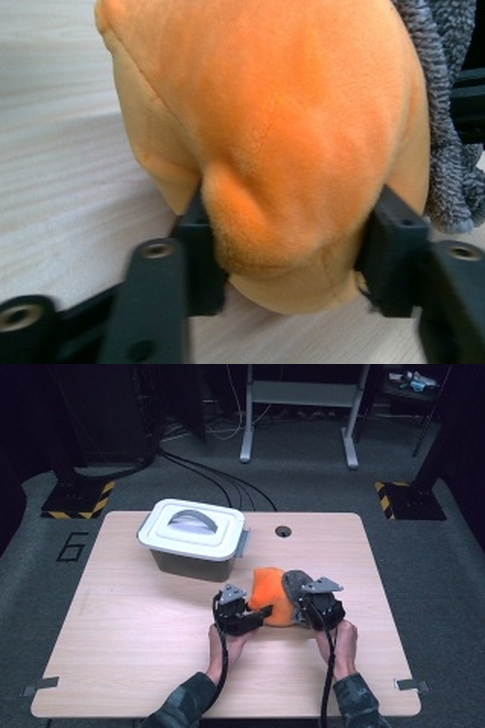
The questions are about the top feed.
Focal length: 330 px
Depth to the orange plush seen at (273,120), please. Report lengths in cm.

7.3

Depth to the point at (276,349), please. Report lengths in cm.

13.4

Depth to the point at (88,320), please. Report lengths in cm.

6.6

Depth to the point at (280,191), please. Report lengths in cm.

7.4

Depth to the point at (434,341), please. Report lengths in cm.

6.8

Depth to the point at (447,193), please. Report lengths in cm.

13.7

